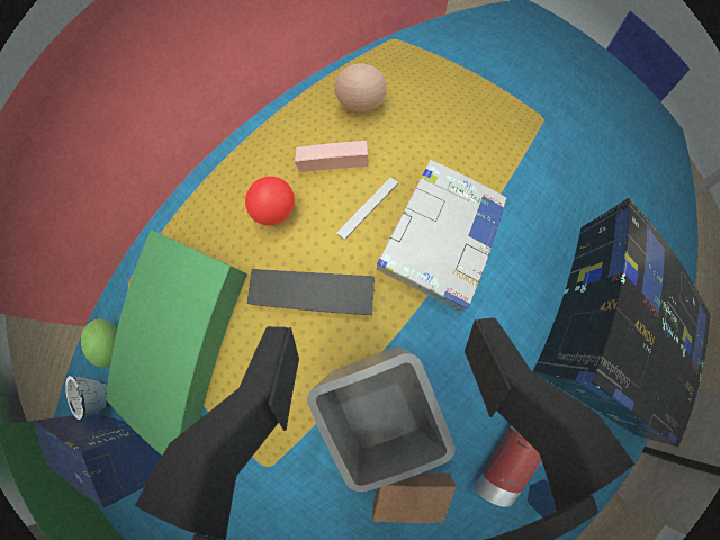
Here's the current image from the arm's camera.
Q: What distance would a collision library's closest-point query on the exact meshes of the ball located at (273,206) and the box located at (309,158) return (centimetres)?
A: 2.4
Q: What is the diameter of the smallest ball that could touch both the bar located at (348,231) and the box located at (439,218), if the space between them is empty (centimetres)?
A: 1.9
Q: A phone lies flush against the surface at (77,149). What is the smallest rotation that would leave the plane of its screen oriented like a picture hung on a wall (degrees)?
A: 0
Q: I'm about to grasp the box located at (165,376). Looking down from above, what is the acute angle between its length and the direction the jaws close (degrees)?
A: 68
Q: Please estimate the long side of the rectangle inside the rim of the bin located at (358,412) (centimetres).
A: 6.8
